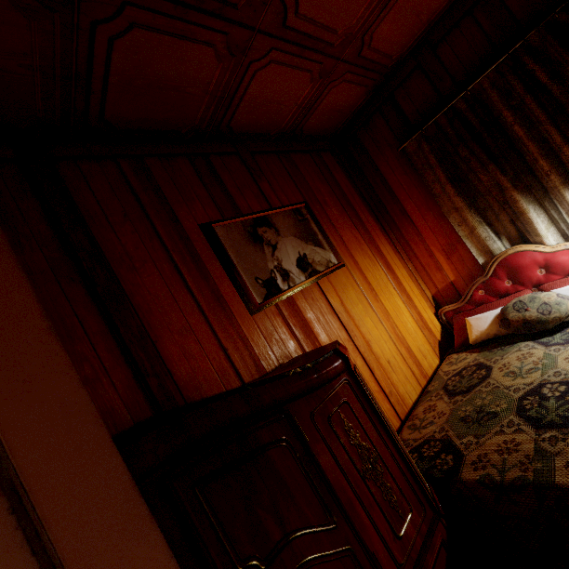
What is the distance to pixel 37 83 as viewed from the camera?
1.28 meters

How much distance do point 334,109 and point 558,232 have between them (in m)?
2.07

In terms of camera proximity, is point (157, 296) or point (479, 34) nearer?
point (157, 296)

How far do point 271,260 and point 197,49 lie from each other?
1191 millimetres

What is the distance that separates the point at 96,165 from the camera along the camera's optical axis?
1.61 m

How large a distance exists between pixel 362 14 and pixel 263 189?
1.23m

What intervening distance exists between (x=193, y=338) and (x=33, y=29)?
1.36 m

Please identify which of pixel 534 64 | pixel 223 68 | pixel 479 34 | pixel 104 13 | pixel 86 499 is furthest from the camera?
pixel 479 34

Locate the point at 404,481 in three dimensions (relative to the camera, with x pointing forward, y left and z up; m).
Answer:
(1.23, -0.50, -0.83)

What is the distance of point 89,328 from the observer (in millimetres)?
1281

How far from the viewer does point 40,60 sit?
3.98 feet

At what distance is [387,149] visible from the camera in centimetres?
295

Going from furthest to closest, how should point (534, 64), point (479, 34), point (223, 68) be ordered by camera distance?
point (479, 34)
point (534, 64)
point (223, 68)

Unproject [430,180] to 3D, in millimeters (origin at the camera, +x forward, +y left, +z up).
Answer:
(2688, -1319, 933)

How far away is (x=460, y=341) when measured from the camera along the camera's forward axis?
2.59m

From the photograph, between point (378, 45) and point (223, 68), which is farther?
point (378, 45)

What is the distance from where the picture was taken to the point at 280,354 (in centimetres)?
176

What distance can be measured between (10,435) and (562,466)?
1.71 metres

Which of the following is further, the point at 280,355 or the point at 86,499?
the point at 280,355

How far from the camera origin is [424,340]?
2.69m

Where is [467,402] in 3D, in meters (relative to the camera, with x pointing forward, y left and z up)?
(1.82, -1.13, -0.73)

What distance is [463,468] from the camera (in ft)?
4.49

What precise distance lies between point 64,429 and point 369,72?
3019 mm
